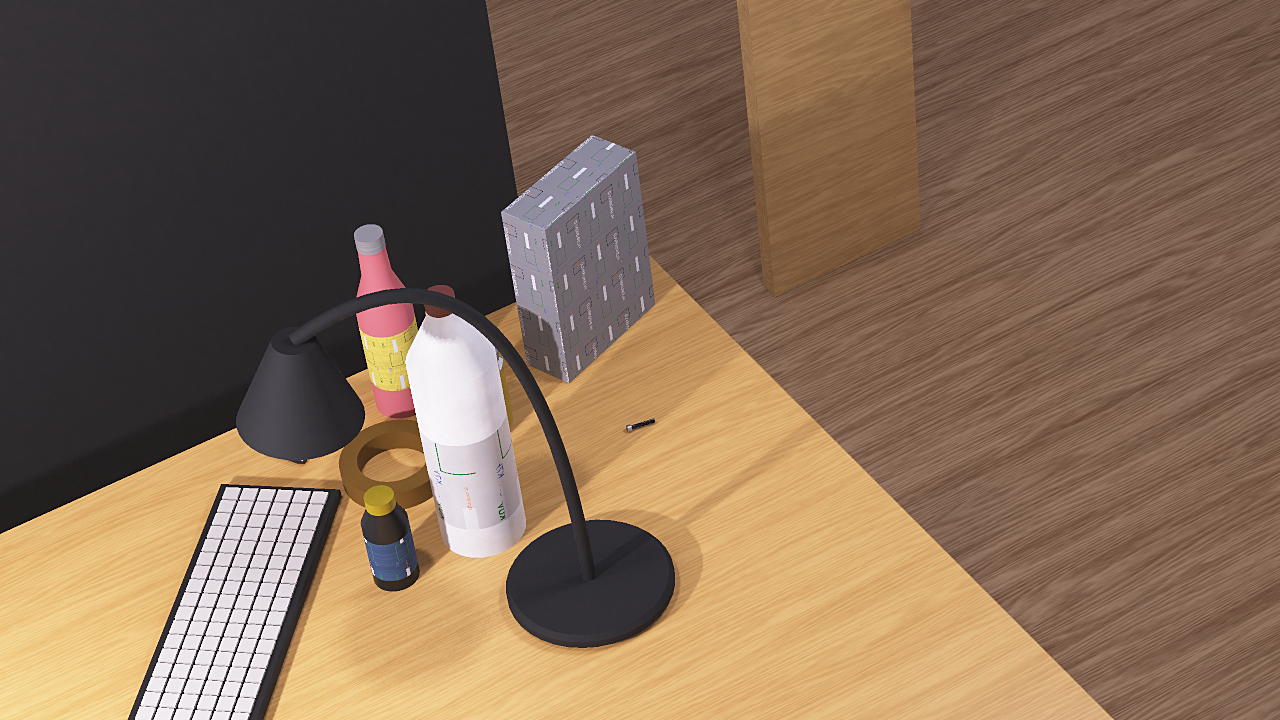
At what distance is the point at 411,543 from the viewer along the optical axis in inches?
110.26

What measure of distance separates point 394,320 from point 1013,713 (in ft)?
2.535

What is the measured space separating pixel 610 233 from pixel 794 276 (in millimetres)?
1487

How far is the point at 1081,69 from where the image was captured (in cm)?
483.1

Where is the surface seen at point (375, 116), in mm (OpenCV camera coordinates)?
(-316, -291, 3360)

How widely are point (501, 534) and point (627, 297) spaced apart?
0.358 m

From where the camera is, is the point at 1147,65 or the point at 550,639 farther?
the point at 1147,65

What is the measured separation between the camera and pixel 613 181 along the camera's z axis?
9.711 ft

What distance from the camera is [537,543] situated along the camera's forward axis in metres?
2.825

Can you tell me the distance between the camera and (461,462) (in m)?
2.757

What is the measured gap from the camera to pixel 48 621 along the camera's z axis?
9.312 feet

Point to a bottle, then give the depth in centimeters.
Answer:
(465, 434), 273.3 centimeters

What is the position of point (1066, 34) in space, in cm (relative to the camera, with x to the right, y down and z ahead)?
(74.5, -56.8, 491.2)

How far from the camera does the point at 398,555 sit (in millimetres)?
2790

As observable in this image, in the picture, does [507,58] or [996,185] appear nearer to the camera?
[996,185]

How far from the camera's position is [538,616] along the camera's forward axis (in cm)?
274.9

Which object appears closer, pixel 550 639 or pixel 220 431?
pixel 550 639

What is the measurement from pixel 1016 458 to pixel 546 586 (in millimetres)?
1499
